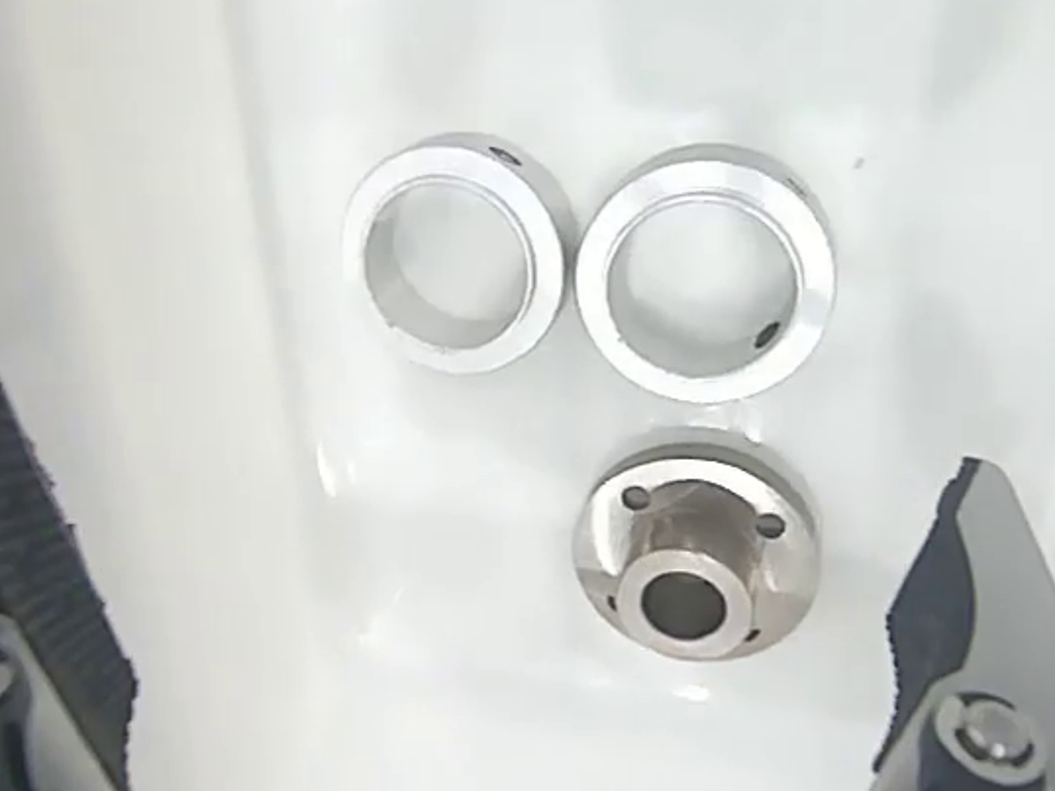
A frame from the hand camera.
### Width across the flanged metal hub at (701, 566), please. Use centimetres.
About 5.7 cm.

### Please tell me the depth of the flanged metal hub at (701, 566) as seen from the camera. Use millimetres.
About 197 mm.

